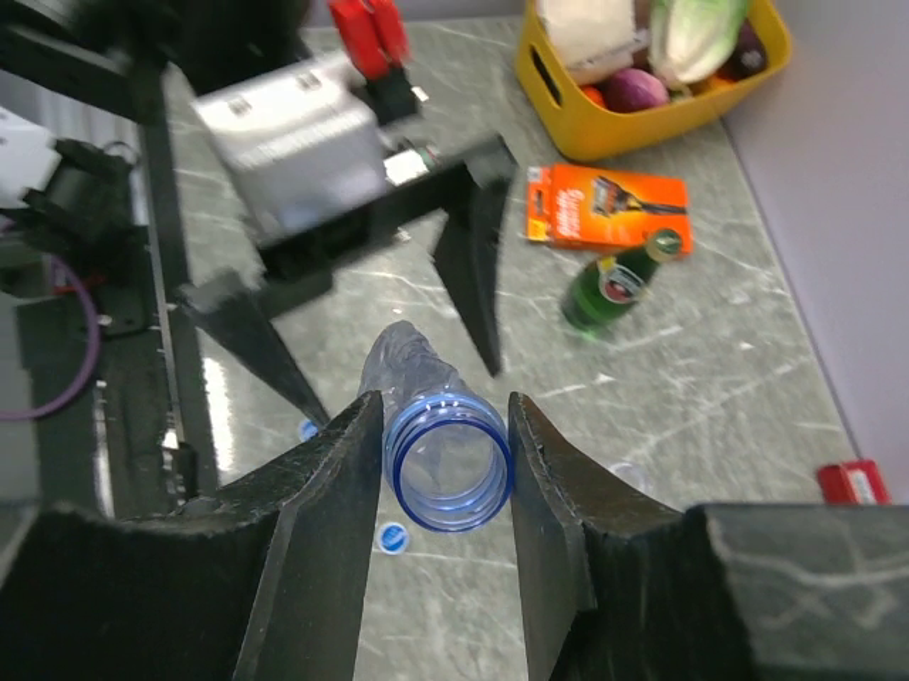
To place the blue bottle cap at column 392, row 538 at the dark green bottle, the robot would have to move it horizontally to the right in the image.
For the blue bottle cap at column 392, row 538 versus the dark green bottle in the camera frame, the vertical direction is down.
